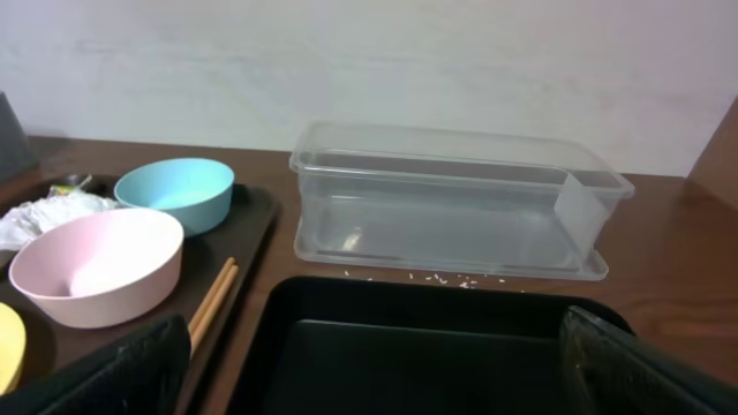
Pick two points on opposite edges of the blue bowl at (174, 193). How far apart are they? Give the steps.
Actual size ≈ 11.5 cm
Edges: (140, 166), (227, 211)
Size in pixels = sqrt((227 - 140)^2 + (211 - 166)^2) = 98 px
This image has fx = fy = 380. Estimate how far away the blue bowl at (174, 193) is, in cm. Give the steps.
Distance from the camera = focal length * actual size / size in pixels = 380 * 11.5 / 98 = 44.6 cm
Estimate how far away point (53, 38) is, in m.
0.54
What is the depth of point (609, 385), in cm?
7.0
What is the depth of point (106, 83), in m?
0.57
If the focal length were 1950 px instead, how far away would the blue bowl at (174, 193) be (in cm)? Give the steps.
Distance from the camera = focal length * actual size / size in pixels = 1950 * 11.5 / 98 = 228.8 cm
